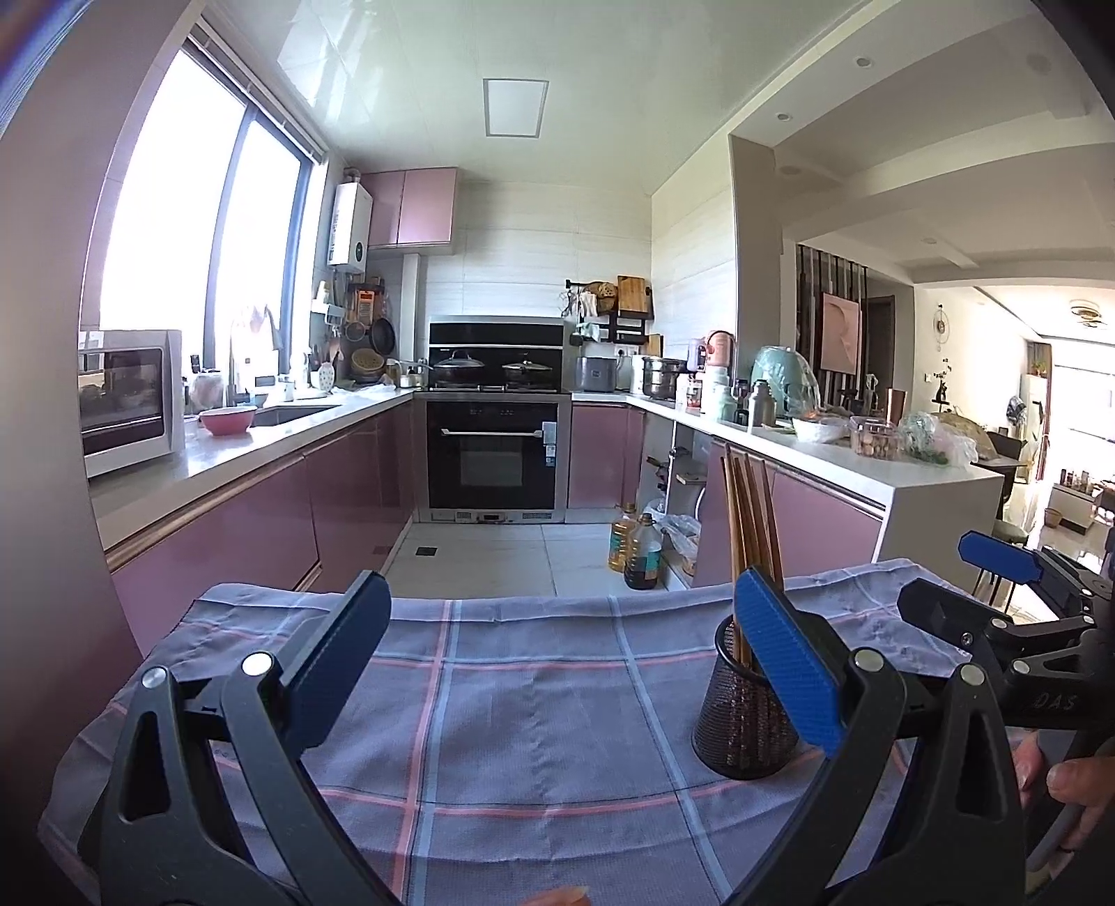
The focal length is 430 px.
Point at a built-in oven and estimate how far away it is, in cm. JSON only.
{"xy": [497, 451], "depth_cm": 240.9}
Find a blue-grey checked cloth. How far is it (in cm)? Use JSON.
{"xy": [509, 750], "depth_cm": 23.9}
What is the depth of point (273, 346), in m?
1.175
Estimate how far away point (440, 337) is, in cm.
264.3
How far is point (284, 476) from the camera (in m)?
0.849
